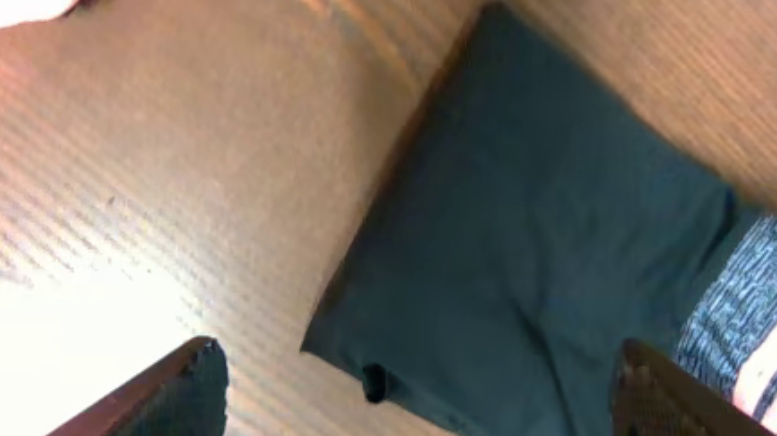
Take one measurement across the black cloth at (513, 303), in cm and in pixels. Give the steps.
Actual size ≈ 19.9 cm
Edge pixels: (446, 427), (622, 104)
Size in the image = √((622 − 446)² + (427 − 104)²) = 368 px
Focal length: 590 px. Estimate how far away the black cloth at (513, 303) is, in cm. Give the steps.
Distance from the camera = focal length × actual size ÷ size in the image = 590 × 19.9 ÷ 368 = 31.9 cm
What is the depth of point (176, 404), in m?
0.082
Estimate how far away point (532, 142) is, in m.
0.315
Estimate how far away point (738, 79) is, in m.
0.349
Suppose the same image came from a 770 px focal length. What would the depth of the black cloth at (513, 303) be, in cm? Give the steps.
Distance from the camera = focal length × actual size ÷ size in the image = 770 × 19.9 ÷ 368 = 41.6 cm
